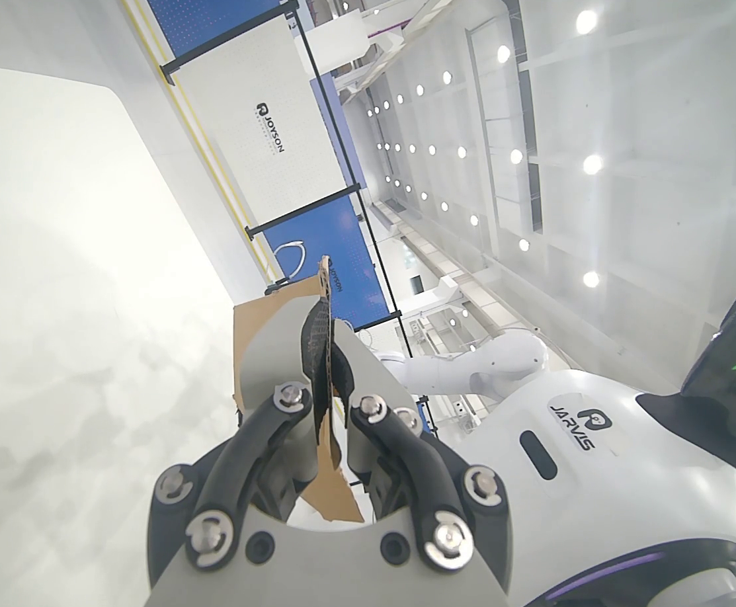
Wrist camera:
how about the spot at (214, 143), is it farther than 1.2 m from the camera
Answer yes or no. Yes.
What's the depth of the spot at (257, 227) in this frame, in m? 3.01
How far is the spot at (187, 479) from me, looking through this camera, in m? 0.07
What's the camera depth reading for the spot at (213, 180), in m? 2.66
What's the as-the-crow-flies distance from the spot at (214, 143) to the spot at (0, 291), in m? 3.00
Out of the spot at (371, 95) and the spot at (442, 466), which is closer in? spot at (442, 466)
